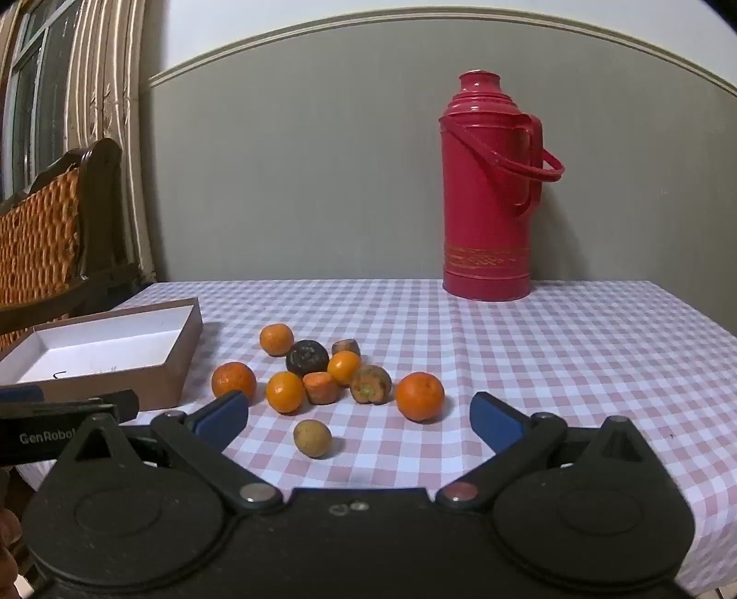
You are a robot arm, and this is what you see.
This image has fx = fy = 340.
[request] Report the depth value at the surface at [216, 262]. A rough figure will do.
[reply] 75 centimeters
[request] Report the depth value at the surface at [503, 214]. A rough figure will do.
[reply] 46 centimeters
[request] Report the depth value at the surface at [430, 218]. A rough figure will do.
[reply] 62 centimeters
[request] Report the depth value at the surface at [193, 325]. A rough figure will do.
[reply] 40 centimeters
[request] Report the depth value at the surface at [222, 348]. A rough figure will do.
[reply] 40 centimeters
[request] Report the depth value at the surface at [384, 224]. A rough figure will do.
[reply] 64 centimeters
